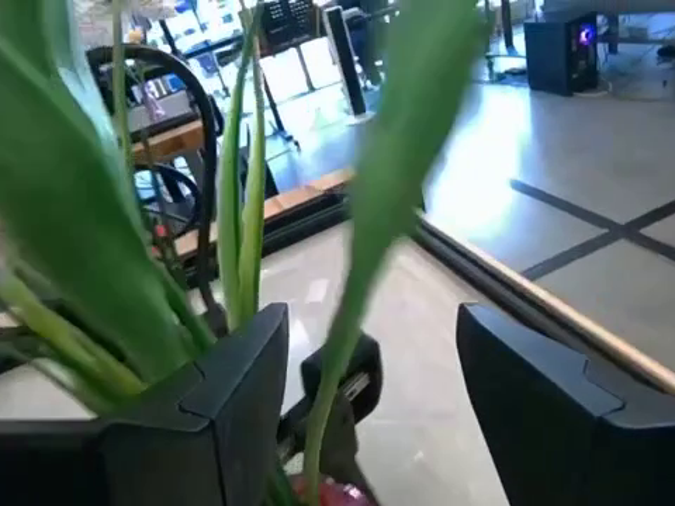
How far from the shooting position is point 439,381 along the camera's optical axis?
34.3 cm

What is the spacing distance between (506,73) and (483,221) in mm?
2258

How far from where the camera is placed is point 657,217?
5.632 ft

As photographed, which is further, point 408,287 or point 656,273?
point 656,273

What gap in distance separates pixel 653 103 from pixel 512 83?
118.3 centimetres

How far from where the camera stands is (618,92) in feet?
9.184

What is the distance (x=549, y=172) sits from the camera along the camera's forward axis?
224.9 centimetres

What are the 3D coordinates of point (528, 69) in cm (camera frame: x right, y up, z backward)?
(138.0, 132.9, -326.8)

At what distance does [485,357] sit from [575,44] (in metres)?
3.420

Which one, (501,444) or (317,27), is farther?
(317,27)

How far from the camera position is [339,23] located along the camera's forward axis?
3760 mm

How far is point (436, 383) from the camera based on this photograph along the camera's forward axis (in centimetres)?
34.2

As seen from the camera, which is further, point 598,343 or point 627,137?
point 627,137

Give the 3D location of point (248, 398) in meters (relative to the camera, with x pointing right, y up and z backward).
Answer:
(-0.014, -0.022, -0.070)

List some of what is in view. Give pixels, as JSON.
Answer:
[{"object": "green stem", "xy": [364, 239]}]

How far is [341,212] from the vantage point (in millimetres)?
603

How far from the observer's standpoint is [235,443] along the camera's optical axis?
0.214 feet

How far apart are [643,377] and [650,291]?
1.392 m
